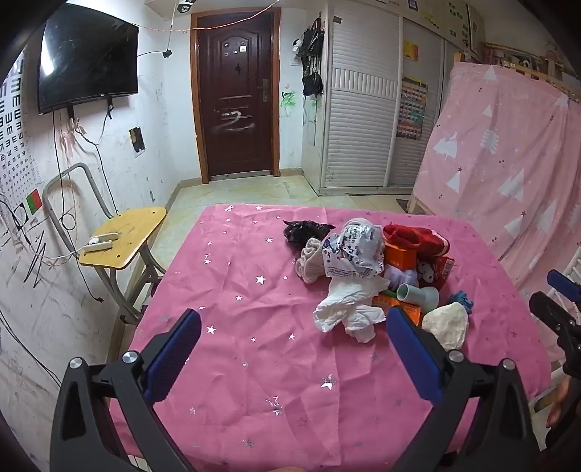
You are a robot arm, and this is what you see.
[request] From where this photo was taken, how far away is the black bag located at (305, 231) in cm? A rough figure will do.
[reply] 28 cm.
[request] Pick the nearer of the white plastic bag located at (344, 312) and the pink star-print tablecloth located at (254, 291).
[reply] The white plastic bag.
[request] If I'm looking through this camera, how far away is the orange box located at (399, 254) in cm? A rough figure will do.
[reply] 24 cm.
